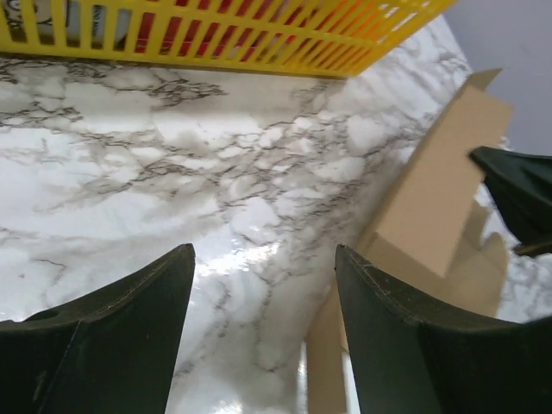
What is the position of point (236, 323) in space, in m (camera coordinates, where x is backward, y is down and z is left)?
(-0.234, 0.078, 0.029)

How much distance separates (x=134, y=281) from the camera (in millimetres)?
100

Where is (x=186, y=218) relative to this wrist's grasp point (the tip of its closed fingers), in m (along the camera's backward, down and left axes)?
(-0.093, -0.013, 0.059)

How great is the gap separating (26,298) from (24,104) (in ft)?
0.405

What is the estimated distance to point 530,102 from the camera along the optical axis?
1.979ft

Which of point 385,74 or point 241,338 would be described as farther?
point 385,74

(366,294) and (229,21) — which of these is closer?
(366,294)

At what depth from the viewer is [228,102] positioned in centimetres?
30.1

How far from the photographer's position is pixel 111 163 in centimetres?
22.9

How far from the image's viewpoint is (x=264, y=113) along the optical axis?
319 mm

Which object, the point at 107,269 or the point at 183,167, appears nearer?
the point at 107,269

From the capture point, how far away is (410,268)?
205 mm

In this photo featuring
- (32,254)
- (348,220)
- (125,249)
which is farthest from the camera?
(348,220)

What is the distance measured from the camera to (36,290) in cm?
18.3

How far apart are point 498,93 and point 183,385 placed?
72.7cm

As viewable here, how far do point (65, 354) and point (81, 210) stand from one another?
17.2 cm

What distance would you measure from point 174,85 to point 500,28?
2.137 ft

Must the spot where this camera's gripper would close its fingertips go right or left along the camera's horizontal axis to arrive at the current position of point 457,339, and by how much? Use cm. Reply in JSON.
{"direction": "right", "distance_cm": 3.3}

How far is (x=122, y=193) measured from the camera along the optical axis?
225 millimetres

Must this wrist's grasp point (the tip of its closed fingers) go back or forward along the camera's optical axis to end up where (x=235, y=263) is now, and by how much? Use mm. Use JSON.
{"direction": "forward", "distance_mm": 100}

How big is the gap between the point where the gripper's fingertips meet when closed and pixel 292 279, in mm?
127

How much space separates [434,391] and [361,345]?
4.9 centimetres

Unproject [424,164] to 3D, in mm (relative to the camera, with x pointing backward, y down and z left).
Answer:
(-245, -34, -107)

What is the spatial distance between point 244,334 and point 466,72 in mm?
637

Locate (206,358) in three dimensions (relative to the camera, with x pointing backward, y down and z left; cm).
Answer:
(-21.6, 9.4, 4.6)

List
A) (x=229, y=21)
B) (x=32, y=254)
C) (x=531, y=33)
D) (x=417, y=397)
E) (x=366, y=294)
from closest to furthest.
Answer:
(x=417, y=397), (x=366, y=294), (x=32, y=254), (x=229, y=21), (x=531, y=33)

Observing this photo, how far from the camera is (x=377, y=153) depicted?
38.7 centimetres
